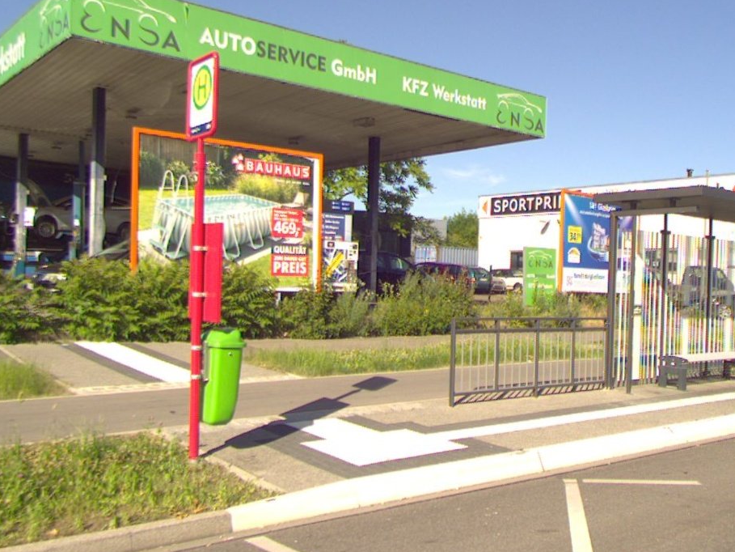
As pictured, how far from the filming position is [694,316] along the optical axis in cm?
1200

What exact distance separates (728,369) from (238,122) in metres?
15.2

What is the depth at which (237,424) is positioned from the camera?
7603 millimetres

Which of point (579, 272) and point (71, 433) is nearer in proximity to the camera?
point (71, 433)

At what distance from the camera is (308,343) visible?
14.5m

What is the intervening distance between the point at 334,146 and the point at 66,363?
16375 millimetres

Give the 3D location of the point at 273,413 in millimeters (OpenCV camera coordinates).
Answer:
(-935, 1341, 8198)

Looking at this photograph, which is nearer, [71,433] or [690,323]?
[71,433]

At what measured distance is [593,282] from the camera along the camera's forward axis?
22211mm

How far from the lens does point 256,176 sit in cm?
1557

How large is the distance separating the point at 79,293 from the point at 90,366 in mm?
3103

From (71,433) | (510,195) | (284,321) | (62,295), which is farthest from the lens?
(510,195)

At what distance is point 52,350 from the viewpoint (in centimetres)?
1216

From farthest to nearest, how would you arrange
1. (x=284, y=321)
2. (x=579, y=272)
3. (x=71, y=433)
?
(x=579, y=272) > (x=284, y=321) > (x=71, y=433)

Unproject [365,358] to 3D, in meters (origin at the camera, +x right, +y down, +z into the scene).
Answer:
(-0.02, 1.22, 12.42)

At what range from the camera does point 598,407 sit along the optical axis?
29.6 ft

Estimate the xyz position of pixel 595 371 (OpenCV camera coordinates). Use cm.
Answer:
(353, 141, 1214)

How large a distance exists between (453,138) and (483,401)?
1586 cm

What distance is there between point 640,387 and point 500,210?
3917 centimetres

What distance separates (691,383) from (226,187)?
8876 mm

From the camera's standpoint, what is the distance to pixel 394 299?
17.7 m

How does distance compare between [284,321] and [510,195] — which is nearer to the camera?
[284,321]

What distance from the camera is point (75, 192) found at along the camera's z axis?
73.7 feet
